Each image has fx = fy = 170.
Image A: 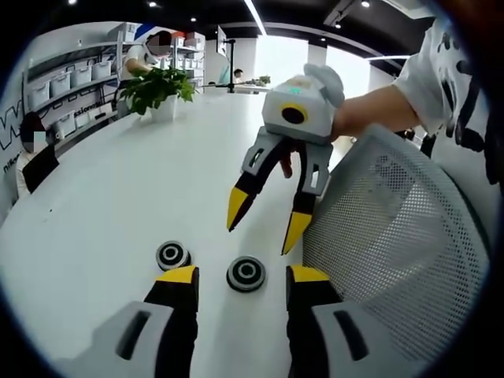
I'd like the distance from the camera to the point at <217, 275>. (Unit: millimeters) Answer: 180 millimeters
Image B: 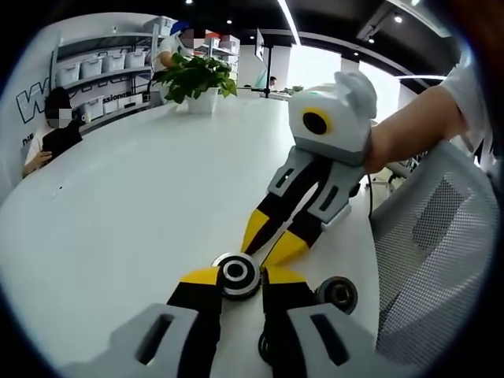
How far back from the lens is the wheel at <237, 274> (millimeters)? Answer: 120 millimeters
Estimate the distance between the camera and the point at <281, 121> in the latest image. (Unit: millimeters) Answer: 649 millimeters
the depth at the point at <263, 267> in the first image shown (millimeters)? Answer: 175 millimeters
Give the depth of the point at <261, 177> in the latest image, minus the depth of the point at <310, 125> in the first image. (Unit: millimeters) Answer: 131 millimeters
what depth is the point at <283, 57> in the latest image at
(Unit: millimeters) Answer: 3856 millimeters
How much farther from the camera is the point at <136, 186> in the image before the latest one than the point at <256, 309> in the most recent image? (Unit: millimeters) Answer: 185 millimeters
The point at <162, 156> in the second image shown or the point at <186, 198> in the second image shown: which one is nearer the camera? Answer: The point at <186, 198> in the second image shown
